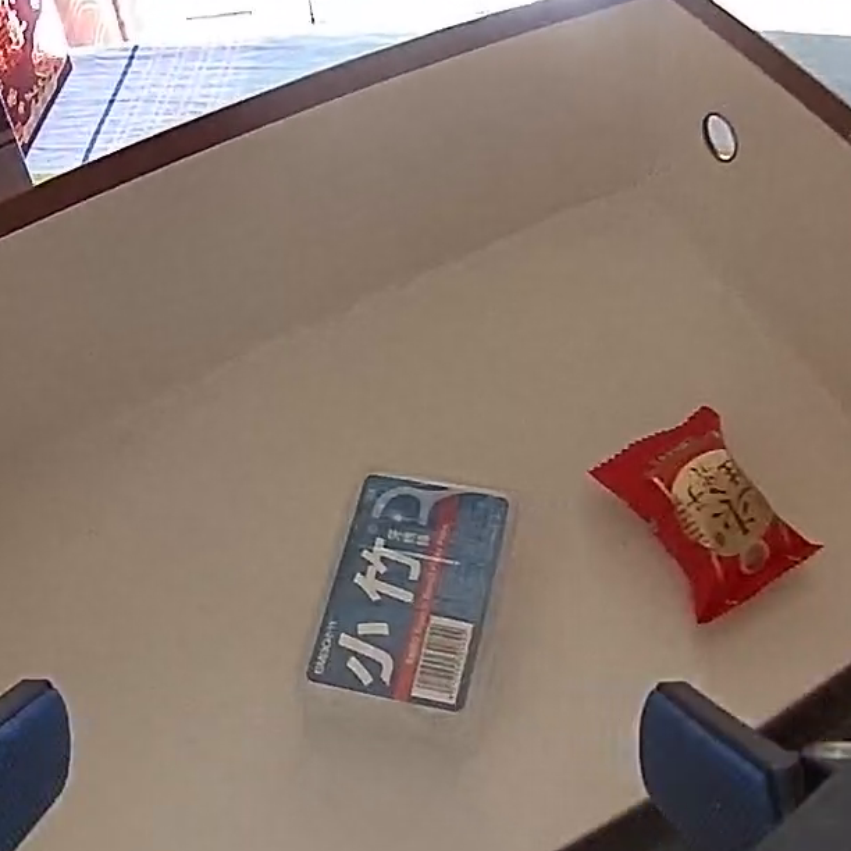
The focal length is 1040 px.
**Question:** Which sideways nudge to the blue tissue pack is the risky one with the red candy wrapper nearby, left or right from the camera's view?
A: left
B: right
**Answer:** B

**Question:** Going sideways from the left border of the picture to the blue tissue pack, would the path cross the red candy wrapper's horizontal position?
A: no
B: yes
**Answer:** A

